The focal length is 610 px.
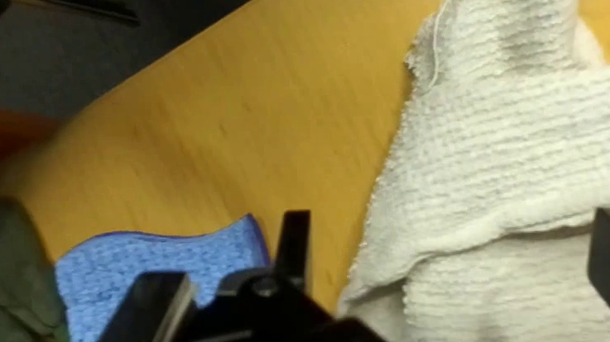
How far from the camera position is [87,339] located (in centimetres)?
10.2

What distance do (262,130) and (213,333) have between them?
8.01 inches

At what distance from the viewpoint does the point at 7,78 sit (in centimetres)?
131.6

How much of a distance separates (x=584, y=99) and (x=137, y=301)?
184 mm

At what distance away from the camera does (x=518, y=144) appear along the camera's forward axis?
23.3cm

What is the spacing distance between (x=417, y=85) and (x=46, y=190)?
0.715 ft

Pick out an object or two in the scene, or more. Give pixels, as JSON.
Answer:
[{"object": "white towel", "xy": [549, 151]}]

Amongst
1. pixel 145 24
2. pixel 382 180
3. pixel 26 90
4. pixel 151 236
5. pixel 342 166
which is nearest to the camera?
pixel 382 180

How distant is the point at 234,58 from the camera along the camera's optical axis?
12.14 inches

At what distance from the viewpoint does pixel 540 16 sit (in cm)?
23.3

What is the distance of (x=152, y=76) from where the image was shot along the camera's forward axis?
324 millimetres

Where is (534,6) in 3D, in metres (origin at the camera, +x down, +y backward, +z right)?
(-0.065, -0.234, 0.090)

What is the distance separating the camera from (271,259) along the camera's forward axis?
5.18 inches

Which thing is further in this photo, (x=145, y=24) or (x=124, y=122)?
(x=145, y=24)

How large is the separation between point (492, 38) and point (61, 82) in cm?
118.7

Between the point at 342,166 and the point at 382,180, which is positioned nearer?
the point at 382,180

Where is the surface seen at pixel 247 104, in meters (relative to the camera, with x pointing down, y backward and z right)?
(-0.034, -0.309, -0.028)

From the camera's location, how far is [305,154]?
0.996 ft
